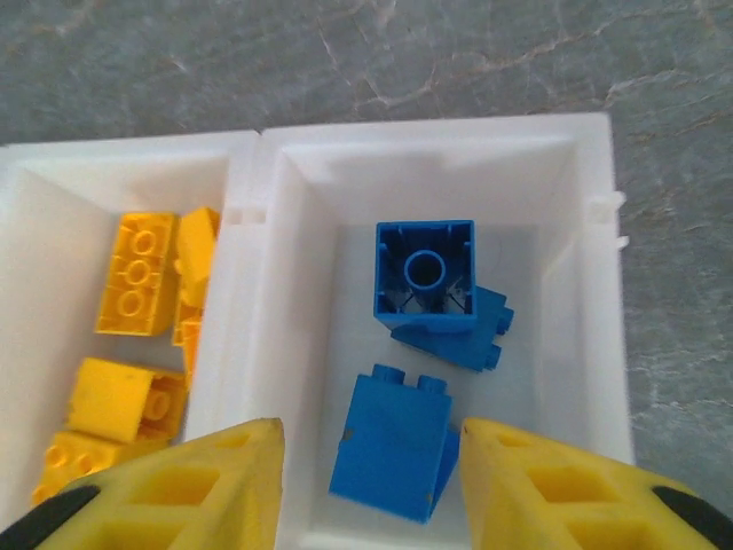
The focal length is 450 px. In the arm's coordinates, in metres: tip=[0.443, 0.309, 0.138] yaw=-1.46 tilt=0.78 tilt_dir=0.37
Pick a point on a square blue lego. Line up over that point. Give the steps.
Square blue lego: pixel (426, 262)
Spot straight below the gripper: (410, 428)
Offset right in the image ≈ 0.007 m
Offset up in the image ≈ 0.052 m
Image right, in the arm's axes = (cos(yaw), sin(yaw)) = (cos(-1.46), sin(-1.46)) = (0.111, -0.994)
Image up, in the arm's axes = (-sin(yaw), cos(yaw)) = (0.994, 0.111)
Move = offset right × image right + offset up × image up = 0.007 × (0.111, -0.994) + 0.052 × (0.994, 0.111) = (0.052, -0.001) m
Target = tip + move = (0.443, 0.309) + (0.052, -0.001) = (0.495, 0.308) m
Length of the move = √(0.052² + (-0.001)²) = 0.052 m
Lined up before moving (within 0.02 m)? 0.052 ≥ 0.02, so no
